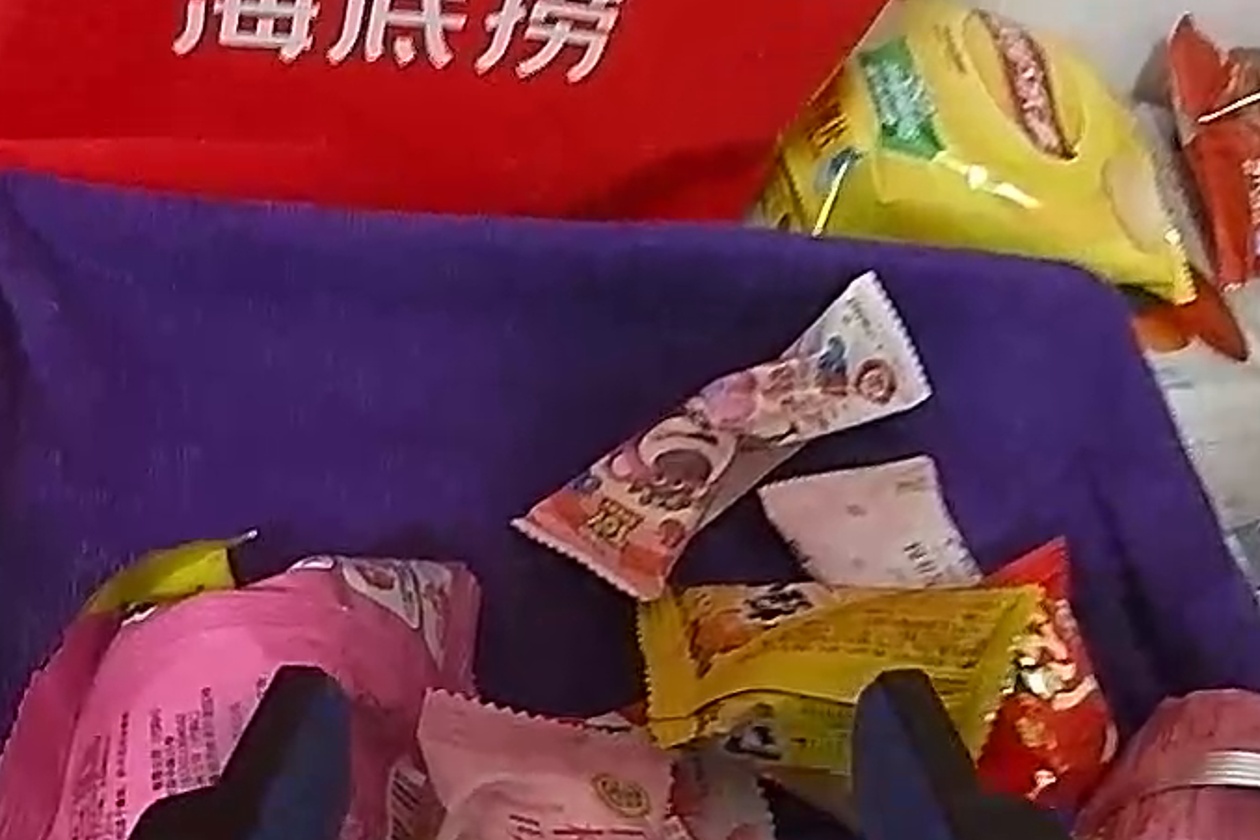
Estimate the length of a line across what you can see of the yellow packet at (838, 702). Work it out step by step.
True span: about 3.9 cm
Endpoints: (837, 775), (840, 589)
Span in the image = sqrt((840 - 837)^2 + (775 - 589)^2) = 186 px
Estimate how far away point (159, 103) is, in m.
0.232
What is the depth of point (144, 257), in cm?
24.3
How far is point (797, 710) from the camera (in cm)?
21.3
